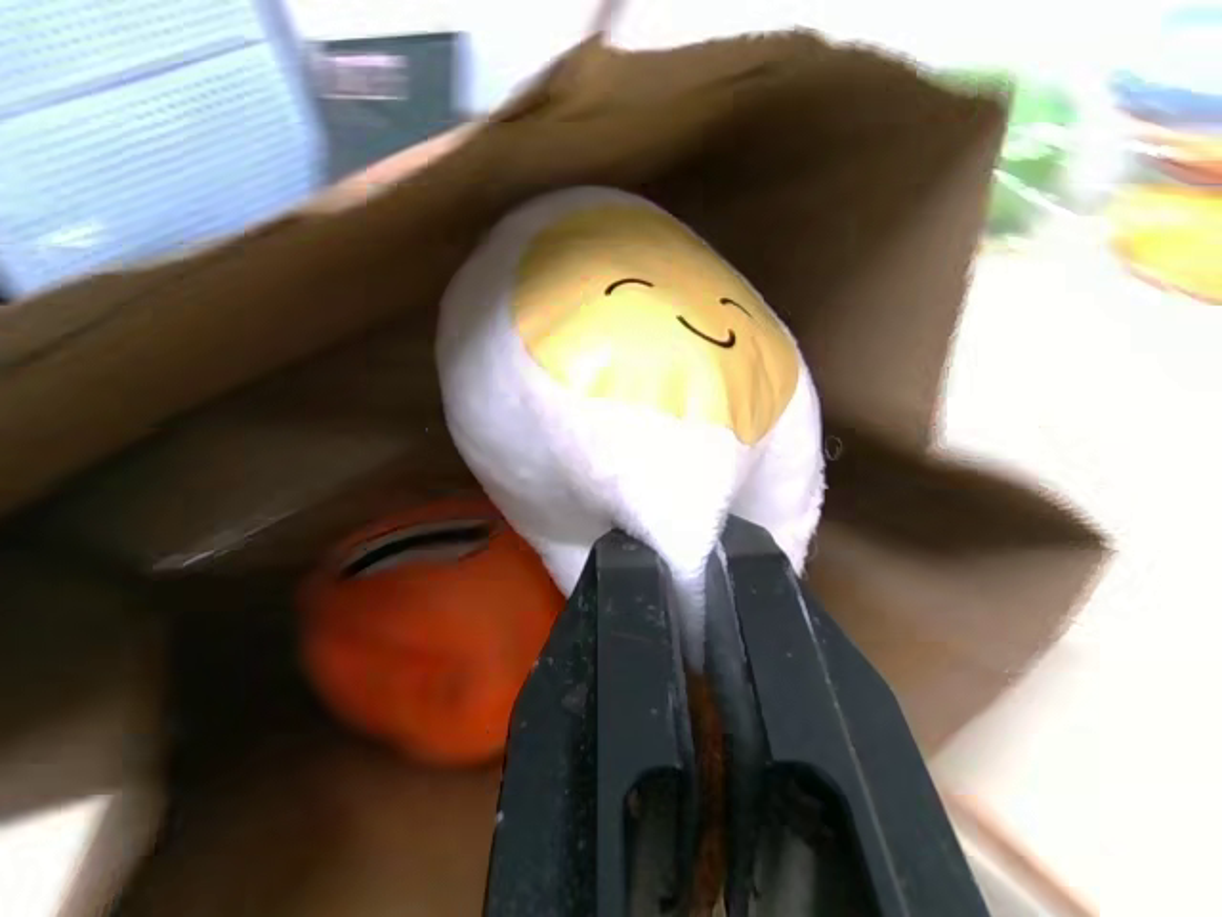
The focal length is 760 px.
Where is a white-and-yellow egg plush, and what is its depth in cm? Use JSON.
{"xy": [640, 383], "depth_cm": 9.2}
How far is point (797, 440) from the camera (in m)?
0.110
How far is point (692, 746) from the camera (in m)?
0.062
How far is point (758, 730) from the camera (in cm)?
6.3
